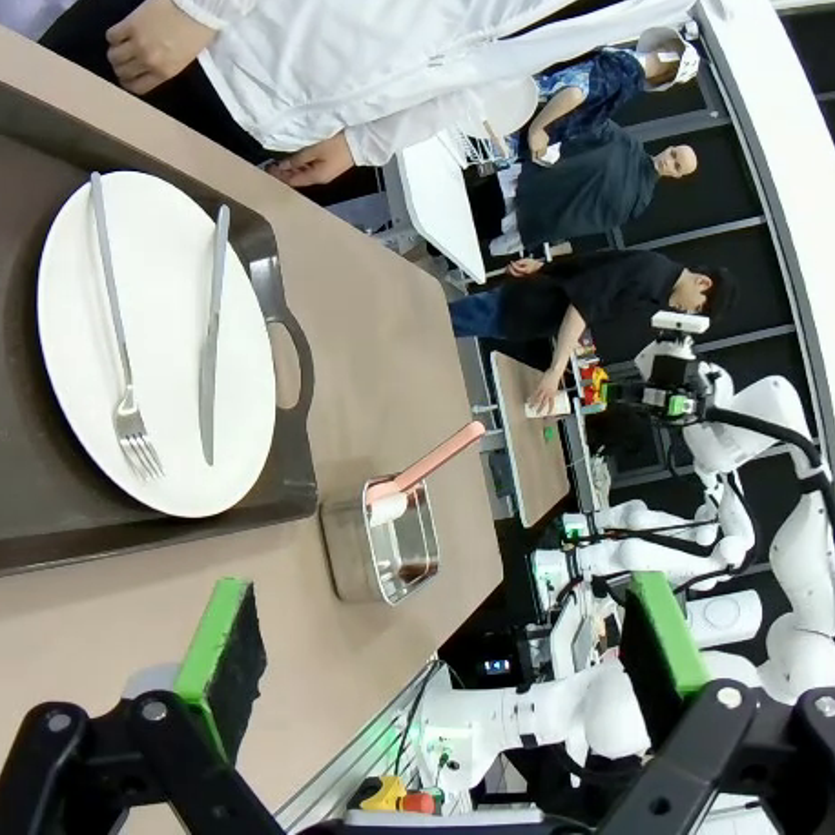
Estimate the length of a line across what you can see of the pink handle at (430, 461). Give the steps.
True span ≈ 10.6 cm
Opposite edges: (397, 486), (481, 425)
Apparent span = √((481 − 397)² + (486 − 425)²) = 104 px
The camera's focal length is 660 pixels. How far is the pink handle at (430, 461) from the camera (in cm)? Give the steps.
Depth = focal length × true span / apparent span = 660 × 10.6 / 104 = 67.3 cm
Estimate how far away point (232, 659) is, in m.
0.130
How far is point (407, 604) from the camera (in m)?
0.787
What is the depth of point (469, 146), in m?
1.900
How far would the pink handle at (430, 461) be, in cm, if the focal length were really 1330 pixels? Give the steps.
Depth = focal length × true span / apparent span = 1330 × 10.6 / 104 = 135.6 cm
